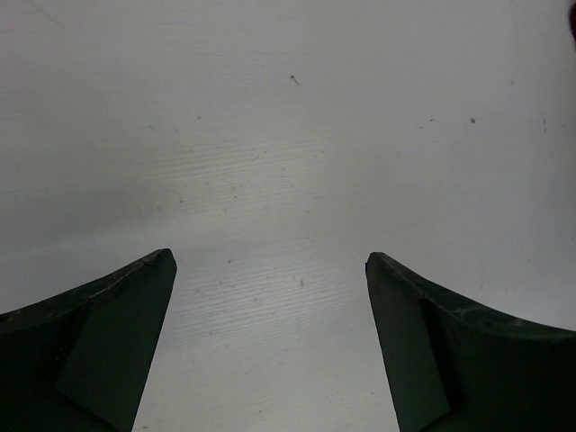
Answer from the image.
- How far does the camera sit from point 568,289?
- 17.3 inches.
- What's the length of the vector from point 255,335 to point 206,170?
- 5.7 inches.
- Please estimate how far point 445,105 lies from point 327,276.
- 8.4 inches.
- Between point 206,170 and point 445,105, which is further from where the shot was taken?
- Point 445,105.
- Estimate how far point 447,203 lies from point 332,93 in the physical scene.
- 6.6 inches.
- Am I right that point 332,93 is closer to the camera than point 447,203, or not?
- Yes.
- What depth does the camera see point 255,335 at?
- 11.9 inches.
- Could you estimate how far point 327,276 is from the camera?
- 12.7 inches.
